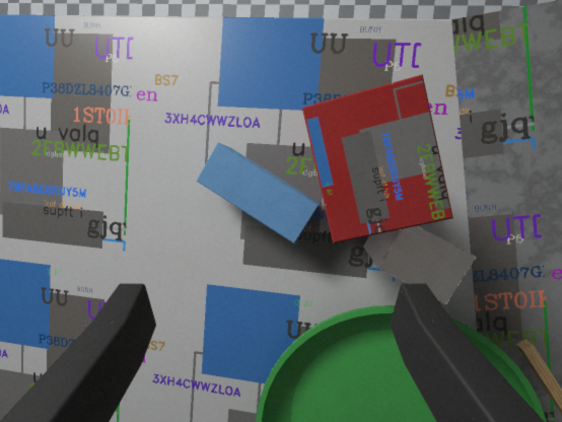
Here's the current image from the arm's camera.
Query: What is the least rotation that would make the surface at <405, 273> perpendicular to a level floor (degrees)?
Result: 90
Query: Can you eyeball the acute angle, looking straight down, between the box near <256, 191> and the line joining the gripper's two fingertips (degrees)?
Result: 32
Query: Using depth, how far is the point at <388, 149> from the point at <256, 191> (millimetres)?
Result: 134
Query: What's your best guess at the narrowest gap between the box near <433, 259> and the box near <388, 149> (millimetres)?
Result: 7
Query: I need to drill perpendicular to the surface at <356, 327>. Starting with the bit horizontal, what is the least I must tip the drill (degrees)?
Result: 66
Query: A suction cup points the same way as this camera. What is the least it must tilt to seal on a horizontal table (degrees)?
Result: 8
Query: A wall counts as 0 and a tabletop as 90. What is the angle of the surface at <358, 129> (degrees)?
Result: 90
